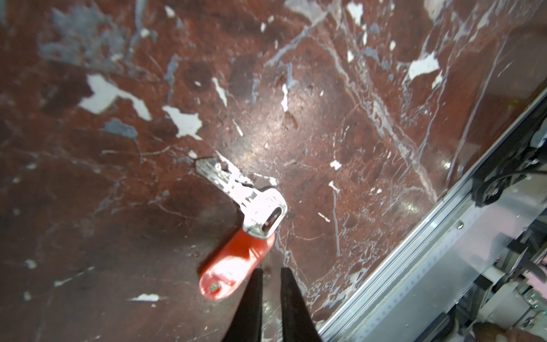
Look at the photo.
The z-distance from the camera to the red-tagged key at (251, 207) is 98 millimeters.
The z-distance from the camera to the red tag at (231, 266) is 100 millimeters.
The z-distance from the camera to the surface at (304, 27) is 75 millimeters.
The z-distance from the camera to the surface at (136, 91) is 61 millimeters.
